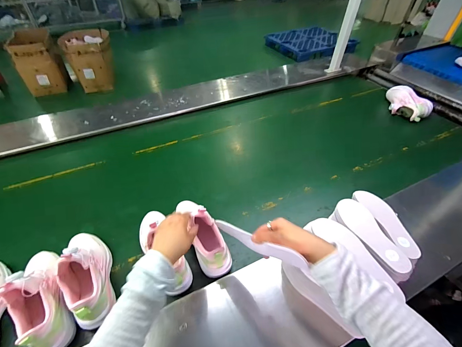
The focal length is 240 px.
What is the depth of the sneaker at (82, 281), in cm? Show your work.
Opposite edges: (81, 232), (89, 330)
Real size across the view: about 22.9 cm
Apparent size = sqrt((89 - 81)^2 + (330 - 232)^2) = 98 px
Depth = focal length * real size / apparent size = 240 * 22.9 / 98 = 56.1 cm
